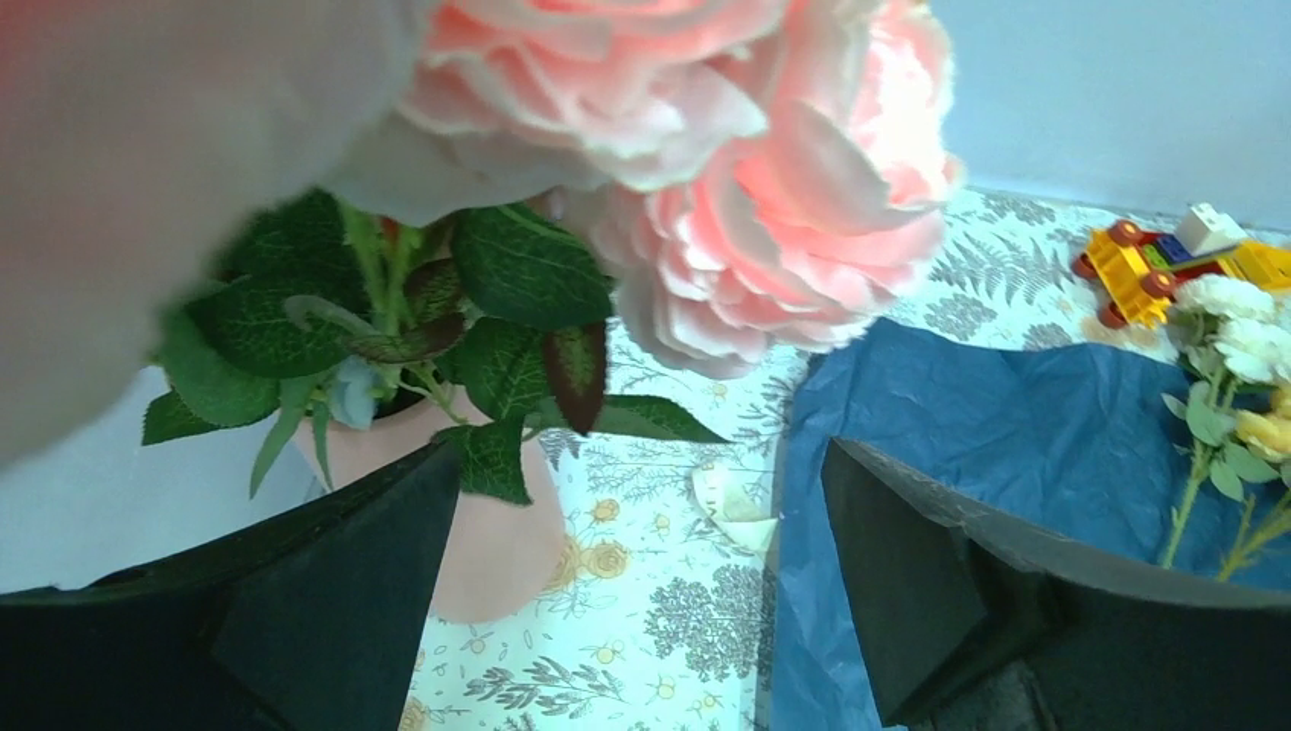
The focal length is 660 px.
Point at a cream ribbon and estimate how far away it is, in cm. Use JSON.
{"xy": [733, 510], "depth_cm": 51.3}
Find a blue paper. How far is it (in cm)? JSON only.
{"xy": [1042, 430], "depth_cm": 55.3}
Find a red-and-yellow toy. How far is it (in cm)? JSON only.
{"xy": [1136, 259], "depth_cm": 61.7}
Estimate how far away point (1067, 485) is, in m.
0.53
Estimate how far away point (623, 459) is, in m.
0.53
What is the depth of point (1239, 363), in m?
0.57
